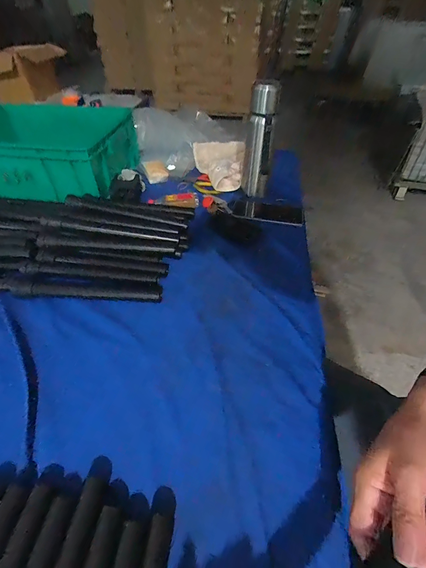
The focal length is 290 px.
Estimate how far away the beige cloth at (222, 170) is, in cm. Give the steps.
Edge pixels: (193, 154), (244, 154)
True size ≈ 14.4 cm
Size in pixels = 244 - 193 = 51 px
Distance = focal length · true size / size in pixels = 290 · 14.4 / 51 = 81.9 cm
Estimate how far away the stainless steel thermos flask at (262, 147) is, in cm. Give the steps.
Edge pixels: (267, 80), (251, 199)
True size ≈ 28.4 cm
Size in pixels = √((267 - 251)² + (199 - 80)²) = 120 px
Distance = focal length · true size / size in pixels = 290 · 28.4 / 120 = 68.6 cm
